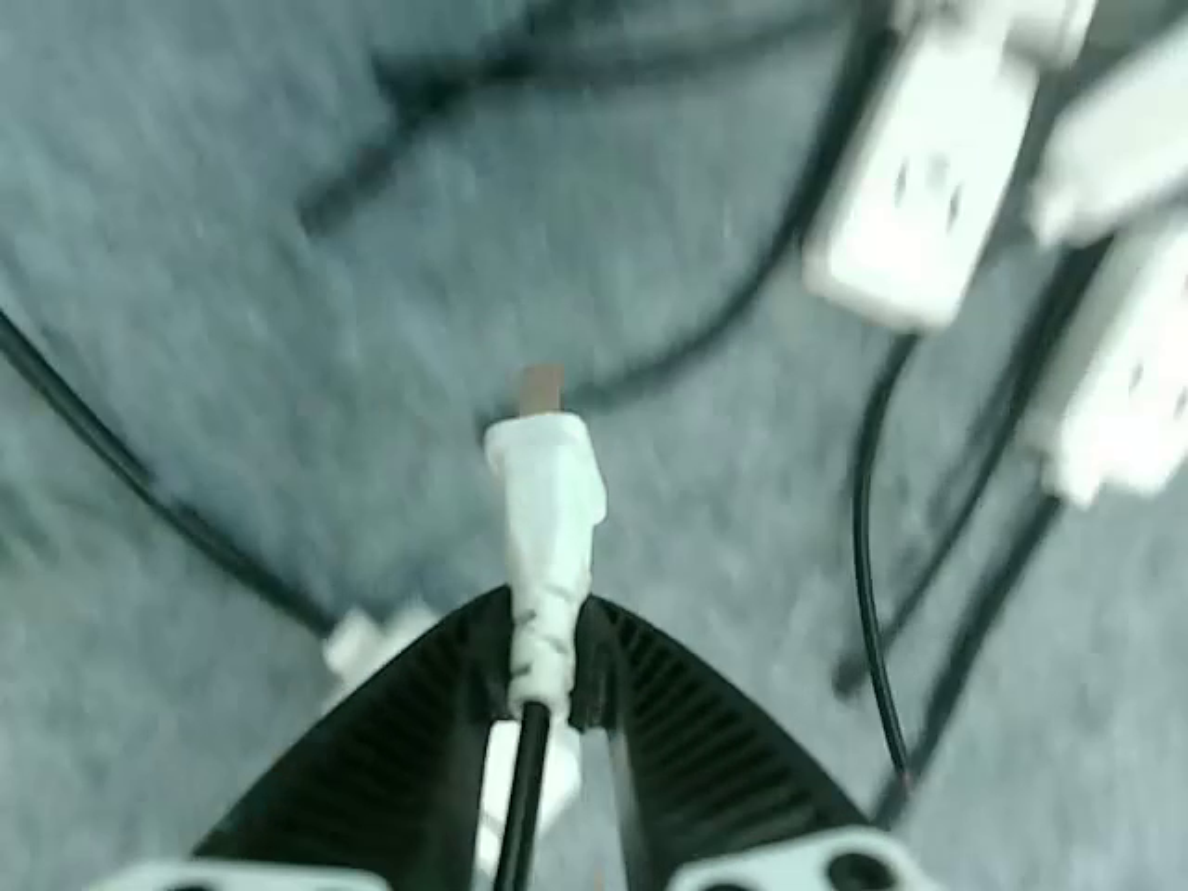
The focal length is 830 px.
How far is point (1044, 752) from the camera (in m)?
0.203
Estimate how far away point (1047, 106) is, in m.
0.182
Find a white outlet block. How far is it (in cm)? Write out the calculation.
Pixel: (901, 231)
Edge pixels: (854, 138), (999, 205)
Apparent span = sqrt((999 - 854)^2 + (205 - 138)^2) = 160 px
Real span: about 3.2 cm
Distance = focal length * real span / apparent span = 830 * 3.2 / 160 = 16.6 cm
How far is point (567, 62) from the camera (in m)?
0.173
